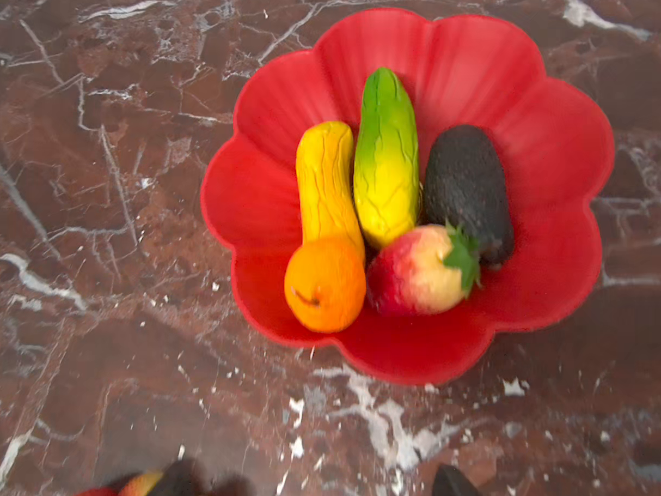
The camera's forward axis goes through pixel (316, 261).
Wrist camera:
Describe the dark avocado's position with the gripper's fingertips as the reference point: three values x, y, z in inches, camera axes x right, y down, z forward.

(3.9, -3.8, 5.2)

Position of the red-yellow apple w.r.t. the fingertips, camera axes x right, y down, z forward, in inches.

(2.5, -2.0, 4.5)

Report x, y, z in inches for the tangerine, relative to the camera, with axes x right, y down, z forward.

(0.4, 0.3, 7.9)

